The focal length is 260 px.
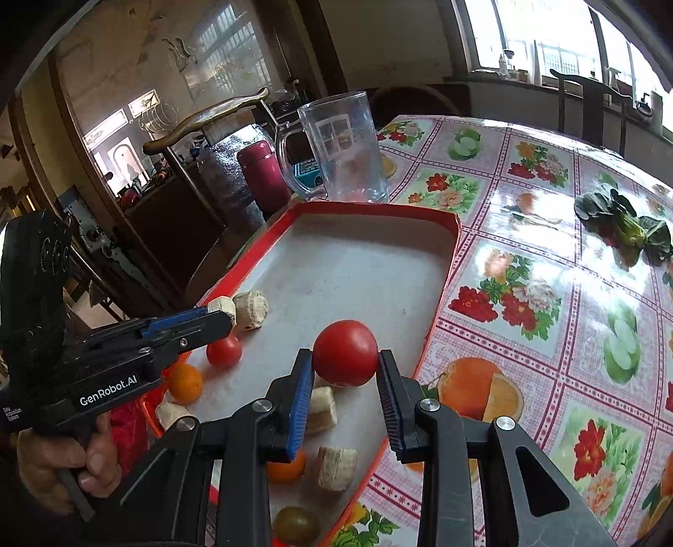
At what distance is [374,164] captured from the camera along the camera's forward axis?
27.8cm

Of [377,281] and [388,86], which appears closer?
[377,281]

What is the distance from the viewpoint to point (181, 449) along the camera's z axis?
53mm

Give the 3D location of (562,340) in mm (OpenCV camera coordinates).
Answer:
(170, 39, 144)

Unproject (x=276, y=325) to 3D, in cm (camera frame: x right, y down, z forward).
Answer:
(-6.0, 3.3, 22.9)

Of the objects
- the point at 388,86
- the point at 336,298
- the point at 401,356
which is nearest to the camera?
the point at 401,356

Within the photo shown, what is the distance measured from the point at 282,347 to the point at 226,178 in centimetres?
59.0

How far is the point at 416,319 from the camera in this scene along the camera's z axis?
19.6cm

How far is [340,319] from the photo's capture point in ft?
0.709

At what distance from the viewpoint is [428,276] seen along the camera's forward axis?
0.723 feet

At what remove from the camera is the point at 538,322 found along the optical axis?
0.161 metres

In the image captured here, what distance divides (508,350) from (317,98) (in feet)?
5.388

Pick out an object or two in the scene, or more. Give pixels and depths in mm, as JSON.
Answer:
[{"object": "tray", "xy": [379, 208], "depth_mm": 269}, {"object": "tomato", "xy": [345, 354], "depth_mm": 110}]

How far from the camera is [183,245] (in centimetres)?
100.2

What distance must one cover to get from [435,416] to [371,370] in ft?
0.147

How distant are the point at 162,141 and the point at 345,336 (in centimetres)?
69.4

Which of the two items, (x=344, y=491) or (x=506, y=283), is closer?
(x=344, y=491)

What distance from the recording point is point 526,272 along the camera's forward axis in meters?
0.195
